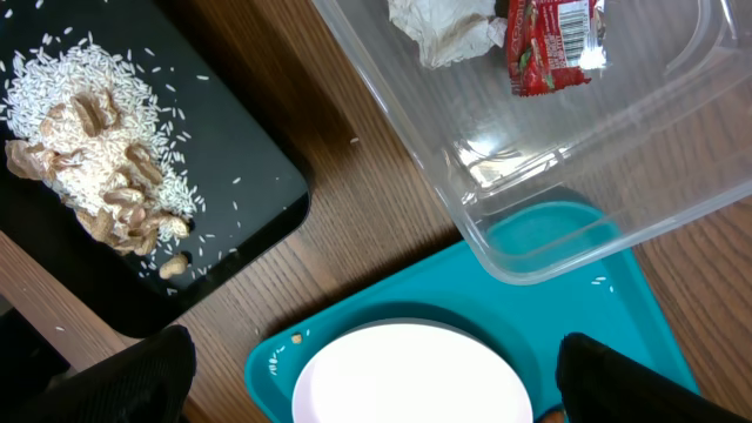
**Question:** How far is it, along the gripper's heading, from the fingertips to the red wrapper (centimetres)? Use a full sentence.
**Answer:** The remaining forward travel before the fingers are even with the red wrapper is 14.6 cm.

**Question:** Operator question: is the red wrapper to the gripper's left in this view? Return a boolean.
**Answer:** false

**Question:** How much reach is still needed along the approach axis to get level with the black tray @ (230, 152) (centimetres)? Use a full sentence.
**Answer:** Looking down the gripper's axis, the fingertips are behind the black tray by 17.8 cm.

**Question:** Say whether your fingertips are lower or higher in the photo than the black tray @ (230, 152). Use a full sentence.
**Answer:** In the photo, the fingertips appear lower than the black tray @ (230, 152).

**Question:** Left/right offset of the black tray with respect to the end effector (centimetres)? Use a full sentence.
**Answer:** Laterally, the black tray lies away from the gripper tips by 9.8 cm left.

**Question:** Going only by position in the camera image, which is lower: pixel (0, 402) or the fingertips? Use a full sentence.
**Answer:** In the camera image, pixel (0, 402) appears lower than the fingertips.

